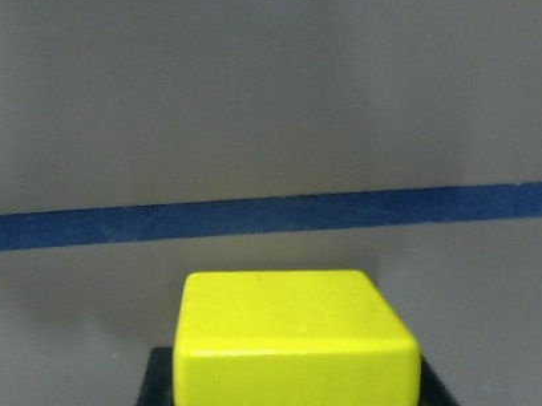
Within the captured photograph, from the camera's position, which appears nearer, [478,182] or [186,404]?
[186,404]

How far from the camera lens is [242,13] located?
0.510ft

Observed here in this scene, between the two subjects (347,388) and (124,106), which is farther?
(124,106)

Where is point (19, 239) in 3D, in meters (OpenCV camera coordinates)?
(-0.066, 0.010, 0.157)

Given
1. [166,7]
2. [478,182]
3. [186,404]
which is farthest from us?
[478,182]

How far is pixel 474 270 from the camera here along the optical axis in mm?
177

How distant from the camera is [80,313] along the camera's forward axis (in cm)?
16.3

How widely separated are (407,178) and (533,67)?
0.147ft

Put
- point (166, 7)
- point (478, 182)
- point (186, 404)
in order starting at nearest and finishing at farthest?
point (186, 404)
point (166, 7)
point (478, 182)

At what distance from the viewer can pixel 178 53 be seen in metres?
0.155

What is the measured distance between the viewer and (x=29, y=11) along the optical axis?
0.147 m

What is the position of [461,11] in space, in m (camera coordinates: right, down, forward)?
(0.050, -0.050, 0.164)

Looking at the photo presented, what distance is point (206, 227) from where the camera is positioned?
0.164 meters

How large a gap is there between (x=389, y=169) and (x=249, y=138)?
39 millimetres

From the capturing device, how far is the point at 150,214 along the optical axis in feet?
0.527

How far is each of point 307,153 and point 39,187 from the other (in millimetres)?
71

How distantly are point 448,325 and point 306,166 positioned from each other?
62 millimetres

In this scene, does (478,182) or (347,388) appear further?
(478,182)

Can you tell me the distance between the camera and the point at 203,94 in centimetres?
15.7

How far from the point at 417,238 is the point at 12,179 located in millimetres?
109

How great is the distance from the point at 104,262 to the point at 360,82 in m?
0.083

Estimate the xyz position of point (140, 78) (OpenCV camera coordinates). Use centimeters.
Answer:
(-3.3, -3.2, 15.4)

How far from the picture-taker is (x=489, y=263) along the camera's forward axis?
177mm
